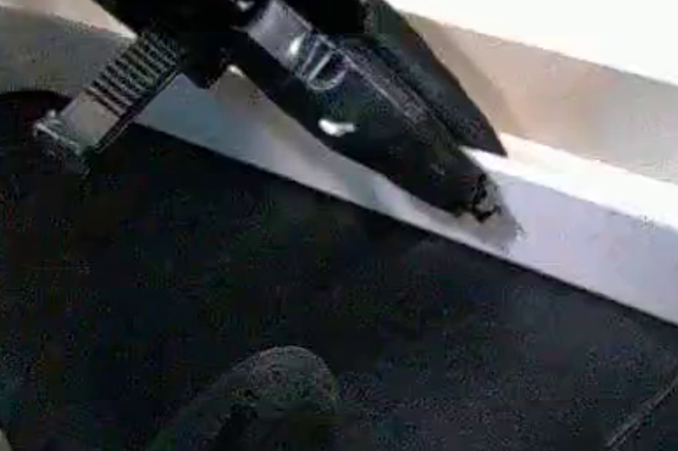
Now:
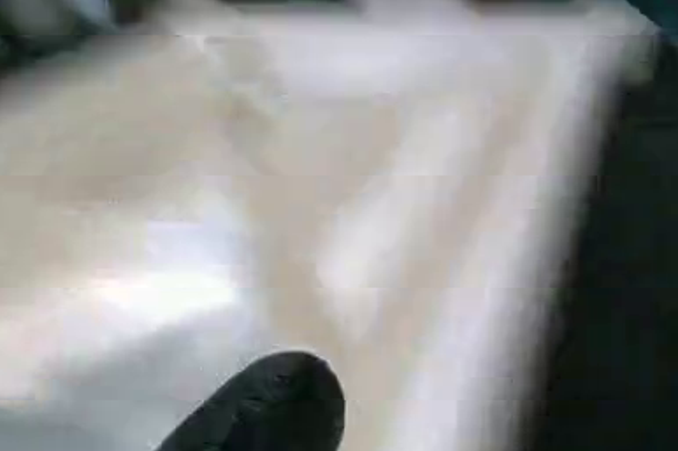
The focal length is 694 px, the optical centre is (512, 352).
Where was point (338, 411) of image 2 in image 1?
on the gripper
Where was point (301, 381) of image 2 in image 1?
on the gripper
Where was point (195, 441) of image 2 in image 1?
on the gripper
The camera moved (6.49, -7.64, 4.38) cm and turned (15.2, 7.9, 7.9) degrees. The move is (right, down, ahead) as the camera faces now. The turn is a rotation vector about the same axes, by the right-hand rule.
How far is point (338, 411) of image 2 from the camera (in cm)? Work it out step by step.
Same point in image 1: it moves with the camera, so can't triangulate
Depth by eye ≈ 9.9 cm
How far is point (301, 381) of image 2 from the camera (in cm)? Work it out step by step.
Same point in image 1: it moves with the camera, so can't triangulate
Depth by eye ≈ 9.1 cm
